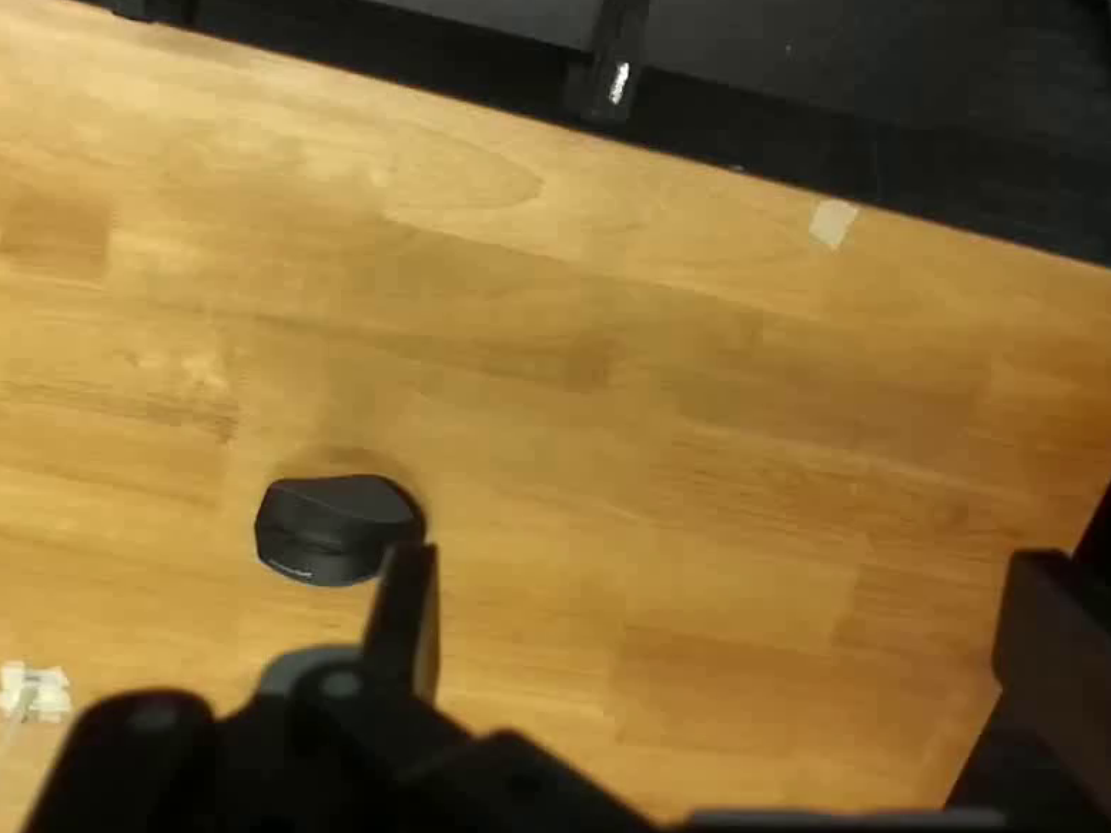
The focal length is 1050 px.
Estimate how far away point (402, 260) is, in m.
0.603
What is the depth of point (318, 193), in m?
0.585
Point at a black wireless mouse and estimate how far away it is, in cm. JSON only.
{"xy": [331, 522], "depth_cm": 62.9}
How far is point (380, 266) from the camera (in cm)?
60.4
